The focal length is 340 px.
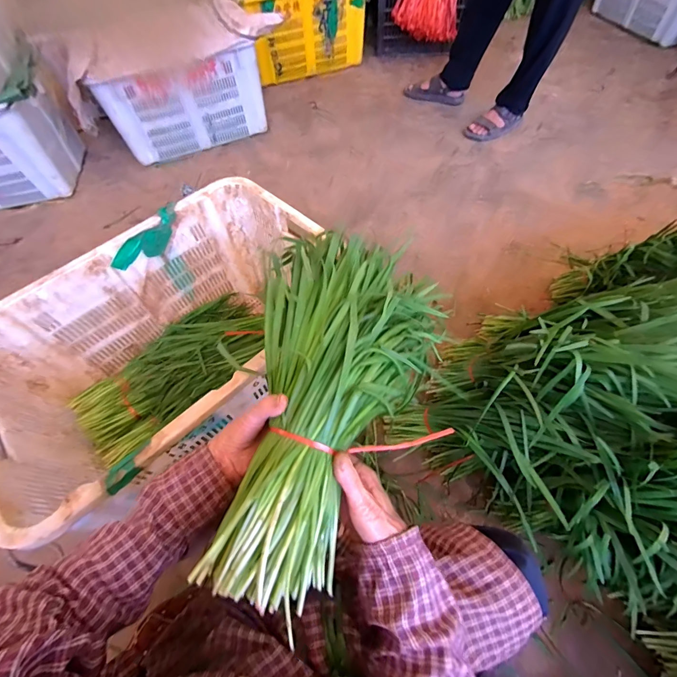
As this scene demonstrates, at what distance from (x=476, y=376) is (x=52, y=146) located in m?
1.678

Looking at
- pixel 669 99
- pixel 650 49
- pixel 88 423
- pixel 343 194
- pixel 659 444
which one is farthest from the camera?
pixel 650 49

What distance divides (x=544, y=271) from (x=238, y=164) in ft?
4.035

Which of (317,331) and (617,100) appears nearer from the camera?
(317,331)

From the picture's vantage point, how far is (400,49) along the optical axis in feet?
5.917

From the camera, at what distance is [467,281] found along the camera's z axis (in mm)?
1058

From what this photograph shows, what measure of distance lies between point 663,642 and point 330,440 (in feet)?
2.299

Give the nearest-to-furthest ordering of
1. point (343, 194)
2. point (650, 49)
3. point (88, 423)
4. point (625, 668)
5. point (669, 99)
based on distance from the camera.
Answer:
point (625, 668)
point (88, 423)
point (343, 194)
point (669, 99)
point (650, 49)

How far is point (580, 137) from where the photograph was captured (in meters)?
1.401

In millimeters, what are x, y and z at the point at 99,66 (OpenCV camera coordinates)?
(-792, -901, 1147)

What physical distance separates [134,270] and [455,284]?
0.864 m

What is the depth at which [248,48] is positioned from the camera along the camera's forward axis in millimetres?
1270

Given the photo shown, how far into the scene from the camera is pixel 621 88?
1564 mm

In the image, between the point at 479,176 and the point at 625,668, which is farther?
the point at 479,176

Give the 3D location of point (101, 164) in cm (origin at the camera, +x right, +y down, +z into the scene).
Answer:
(-105.4, -77.3, 153.1)

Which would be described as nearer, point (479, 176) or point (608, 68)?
point (479, 176)

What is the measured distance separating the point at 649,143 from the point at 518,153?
1.686 feet

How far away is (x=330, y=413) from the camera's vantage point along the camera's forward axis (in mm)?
321

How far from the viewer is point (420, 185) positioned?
4.309 ft

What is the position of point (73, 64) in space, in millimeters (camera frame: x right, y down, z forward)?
(-899, -928, 1169)

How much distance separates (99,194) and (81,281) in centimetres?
94.4

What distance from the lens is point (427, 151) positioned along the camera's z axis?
55.31 inches

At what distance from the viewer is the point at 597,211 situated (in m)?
1.161
